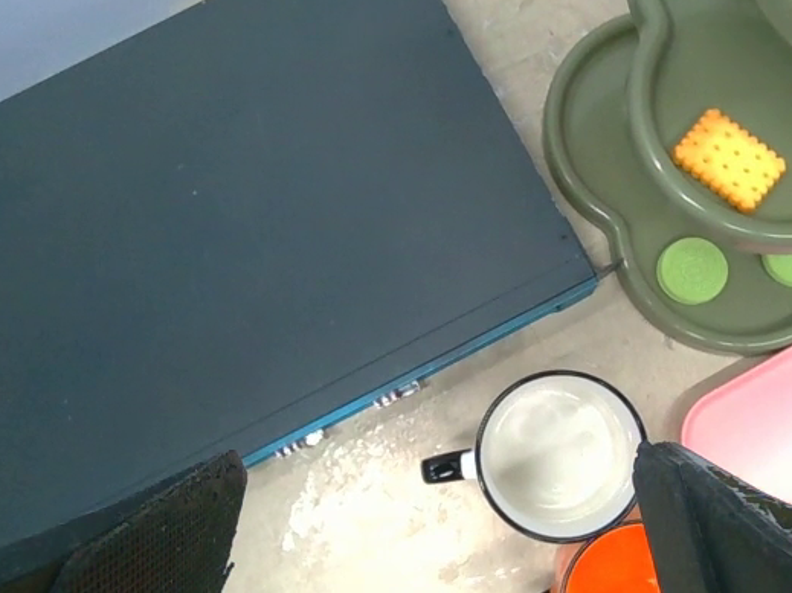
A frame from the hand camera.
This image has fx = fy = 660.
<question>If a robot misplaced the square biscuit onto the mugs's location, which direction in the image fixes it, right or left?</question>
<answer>Right</answer>
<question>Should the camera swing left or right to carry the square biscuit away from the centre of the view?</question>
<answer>Left</answer>
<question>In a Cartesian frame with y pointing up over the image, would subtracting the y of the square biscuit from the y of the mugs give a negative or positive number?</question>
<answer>Negative</answer>
